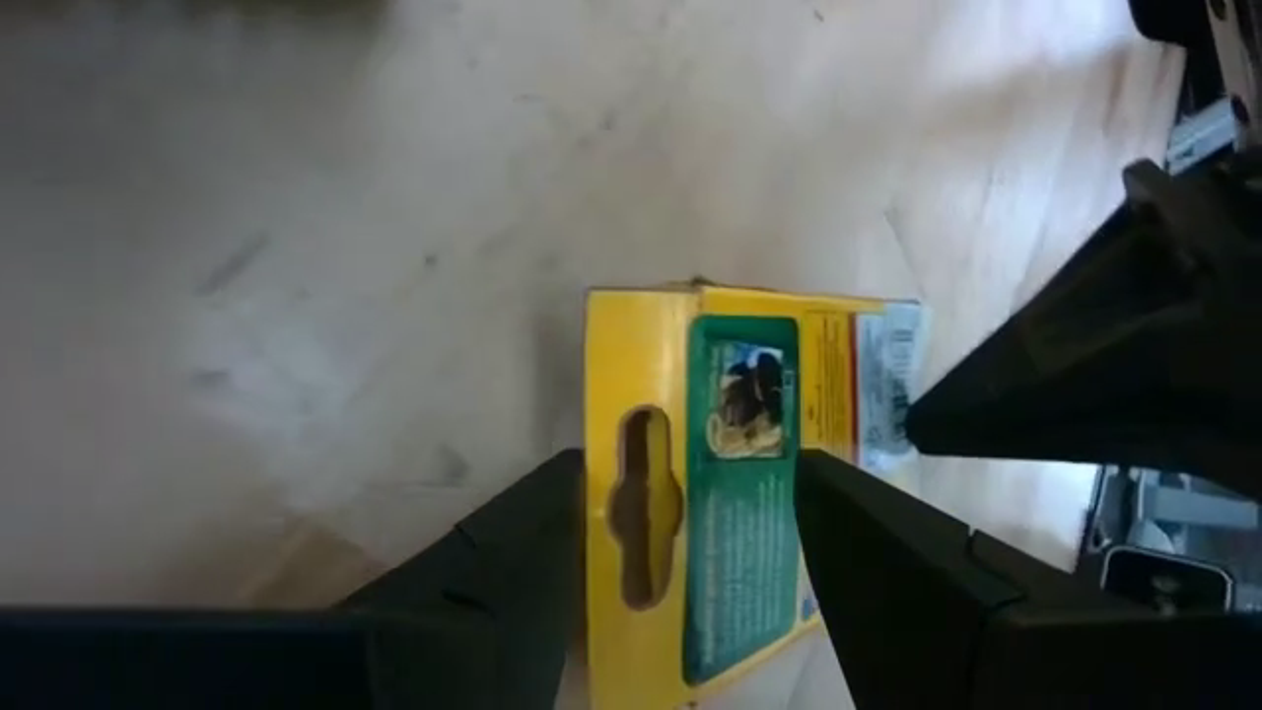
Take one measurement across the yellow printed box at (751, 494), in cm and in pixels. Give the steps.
Actual span ≈ 7.0 cm
Edges: (748, 670), (755, 289)
Span in pixels = √((755 - 748)² + (670 - 289)²) = 381 px
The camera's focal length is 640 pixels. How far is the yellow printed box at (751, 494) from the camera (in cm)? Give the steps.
Depth = focal length · actual span / span in pixels = 640 · 7.0 / 381 = 11.8 cm
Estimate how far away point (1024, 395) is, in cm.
14.6
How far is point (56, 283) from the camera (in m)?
0.064
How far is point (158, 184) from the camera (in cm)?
7.0
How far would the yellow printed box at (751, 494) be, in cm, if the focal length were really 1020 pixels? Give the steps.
Depth = focal length · actual span / span in pixels = 1020 · 7.0 / 381 = 18.7 cm
